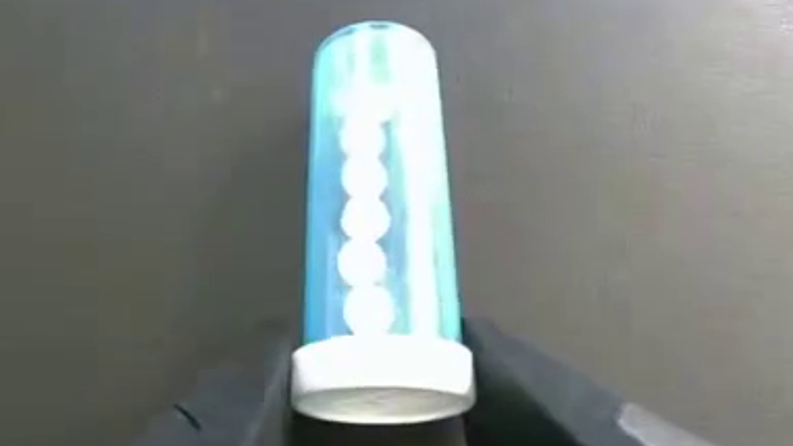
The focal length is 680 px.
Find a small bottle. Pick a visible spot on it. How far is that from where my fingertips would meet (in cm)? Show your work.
Where the fingertips would meet: at (394, 358), depth ≈ 10.9 cm
Small bottle: at (384, 367), depth ≈ 8.6 cm
Ahead = object depth - fingertip depth = 8.6 - 10.9 = -2.3 cm
Right of the fingertips ≈ -0.4 cm
Down from the fingertips ≈ -0.3 cm
Straight-line distance = √(ahead² + right² + down²) = √((-2.3)² + (-0.4)² + (-0.3)²) = 2.4 cm
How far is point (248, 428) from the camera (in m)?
0.070
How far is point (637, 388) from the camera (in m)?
0.112
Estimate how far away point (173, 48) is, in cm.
13.5
